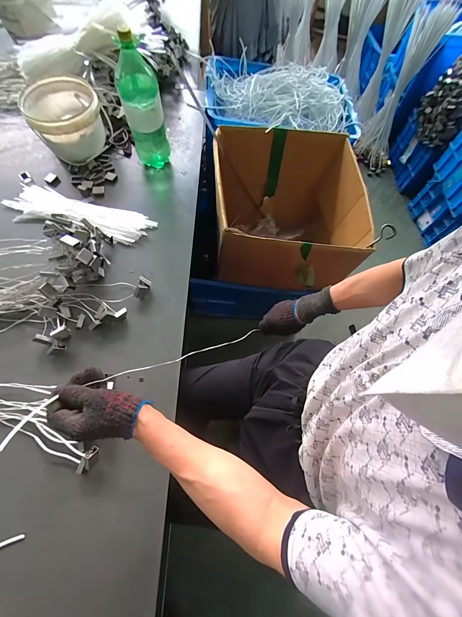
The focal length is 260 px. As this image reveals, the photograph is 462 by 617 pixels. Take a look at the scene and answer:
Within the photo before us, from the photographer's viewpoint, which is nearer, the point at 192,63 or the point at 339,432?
the point at 339,432

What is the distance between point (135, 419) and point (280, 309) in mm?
441

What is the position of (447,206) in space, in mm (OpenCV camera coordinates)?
(1381, -654, 1683)

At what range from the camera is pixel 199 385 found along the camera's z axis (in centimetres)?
64.2

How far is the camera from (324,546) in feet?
0.877

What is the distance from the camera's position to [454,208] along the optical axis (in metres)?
1.568

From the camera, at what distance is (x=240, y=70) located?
134.0 cm

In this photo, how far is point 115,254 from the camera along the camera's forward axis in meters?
0.755

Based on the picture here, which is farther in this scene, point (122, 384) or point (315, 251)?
point (315, 251)

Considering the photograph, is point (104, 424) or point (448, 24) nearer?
point (104, 424)

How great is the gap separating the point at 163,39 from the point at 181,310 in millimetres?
1095

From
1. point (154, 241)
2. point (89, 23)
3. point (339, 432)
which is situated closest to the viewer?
point (339, 432)

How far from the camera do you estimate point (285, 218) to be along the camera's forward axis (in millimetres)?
1301

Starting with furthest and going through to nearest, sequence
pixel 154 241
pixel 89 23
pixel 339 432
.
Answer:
pixel 89 23 → pixel 154 241 → pixel 339 432

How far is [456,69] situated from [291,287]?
1.875 metres

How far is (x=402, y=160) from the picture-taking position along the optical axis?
2.168m

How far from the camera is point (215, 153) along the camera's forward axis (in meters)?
0.921

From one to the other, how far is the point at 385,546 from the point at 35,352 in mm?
735

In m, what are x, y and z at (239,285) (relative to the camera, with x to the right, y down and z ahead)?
(0.034, -0.093, 1.084)

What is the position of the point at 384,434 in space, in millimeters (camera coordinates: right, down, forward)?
(152, 124, 261)

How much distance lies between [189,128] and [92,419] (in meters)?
1.055

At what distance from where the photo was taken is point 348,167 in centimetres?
103.9

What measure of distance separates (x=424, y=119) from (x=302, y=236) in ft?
4.805
